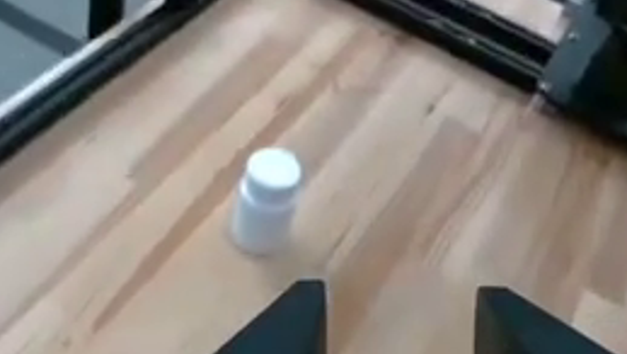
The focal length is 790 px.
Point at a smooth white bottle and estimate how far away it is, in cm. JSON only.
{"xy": [272, 175], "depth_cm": 51.4}
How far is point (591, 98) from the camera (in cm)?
74.0
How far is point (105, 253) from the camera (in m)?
0.53
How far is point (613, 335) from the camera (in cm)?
58.3
